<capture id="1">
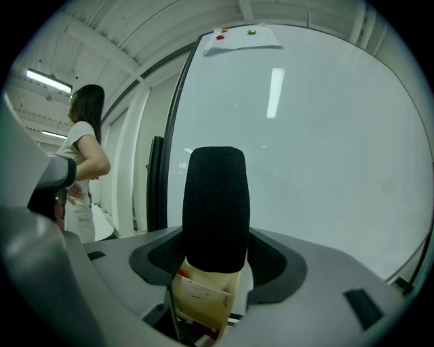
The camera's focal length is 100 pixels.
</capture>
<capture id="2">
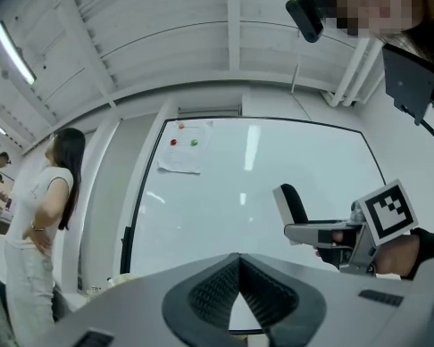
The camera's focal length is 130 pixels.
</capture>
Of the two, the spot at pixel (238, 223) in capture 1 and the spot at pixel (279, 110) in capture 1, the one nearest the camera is the spot at pixel (238, 223) in capture 1.
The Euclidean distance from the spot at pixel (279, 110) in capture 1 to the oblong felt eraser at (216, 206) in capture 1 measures 14.5 centimetres.
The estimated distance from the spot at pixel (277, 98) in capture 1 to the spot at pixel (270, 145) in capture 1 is 7.7 centimetres.
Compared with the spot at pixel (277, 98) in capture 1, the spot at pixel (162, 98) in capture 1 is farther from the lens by 89.4 centimetres.
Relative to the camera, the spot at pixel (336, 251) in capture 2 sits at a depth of 13.0 centimetres.
